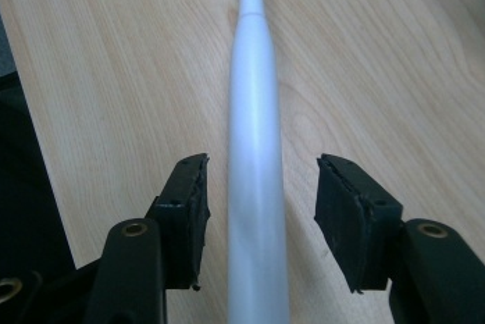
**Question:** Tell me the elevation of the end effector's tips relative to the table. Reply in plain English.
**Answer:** The tips are 3.8 cm up.

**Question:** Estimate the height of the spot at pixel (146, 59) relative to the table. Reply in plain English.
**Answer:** Its height is 0.0 cm.

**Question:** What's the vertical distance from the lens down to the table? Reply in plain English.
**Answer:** It's 14.9 cm up.

